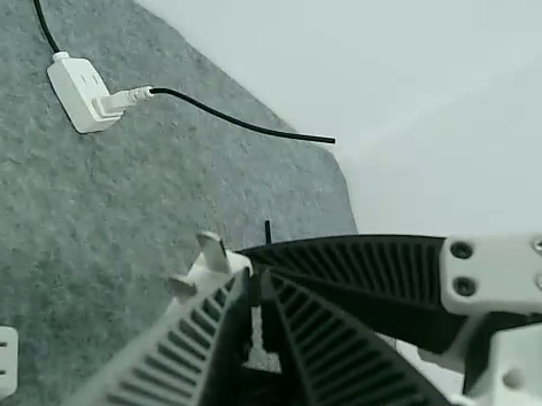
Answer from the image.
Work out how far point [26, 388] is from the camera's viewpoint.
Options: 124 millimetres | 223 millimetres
223 millimetres
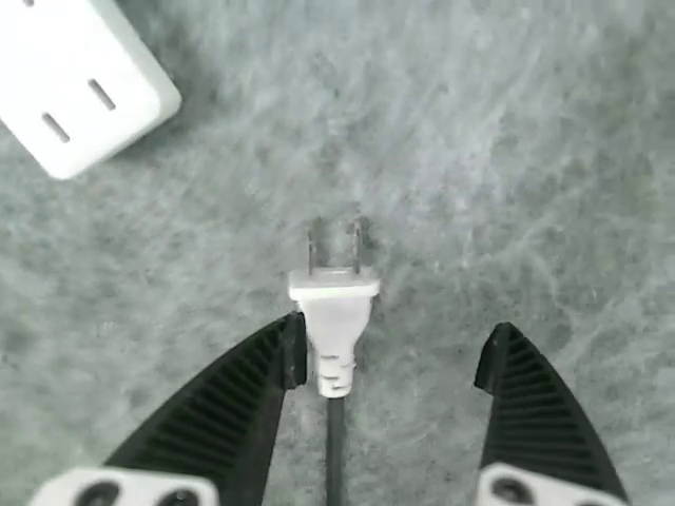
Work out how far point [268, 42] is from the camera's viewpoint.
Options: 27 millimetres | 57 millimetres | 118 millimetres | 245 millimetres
118 millimetres
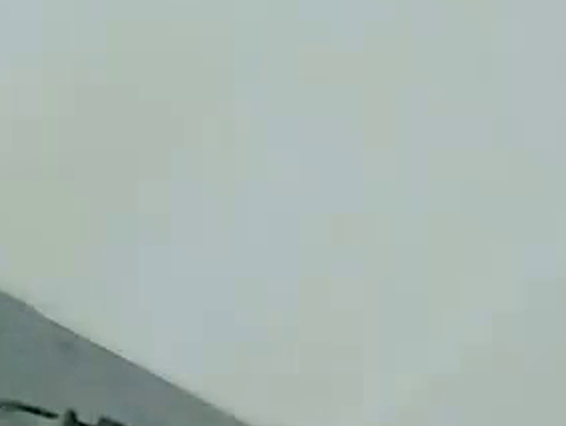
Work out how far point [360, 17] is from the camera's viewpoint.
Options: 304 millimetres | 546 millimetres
546 millimetres
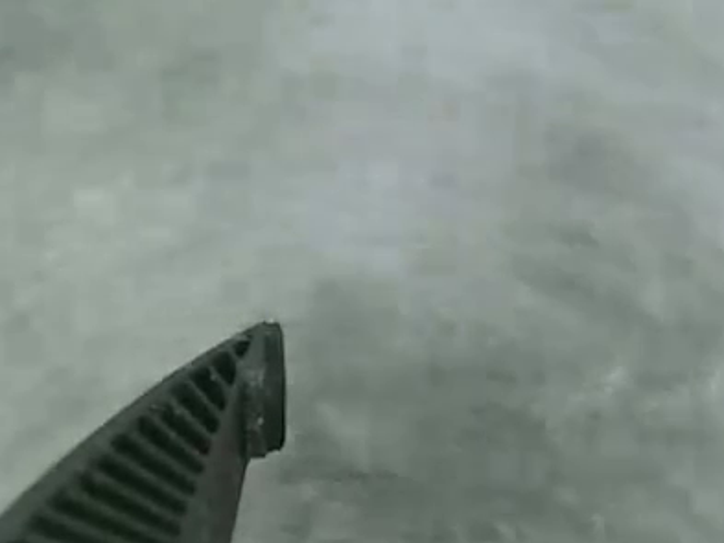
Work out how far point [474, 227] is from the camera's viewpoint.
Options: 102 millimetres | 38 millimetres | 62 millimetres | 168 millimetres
168 millimetres
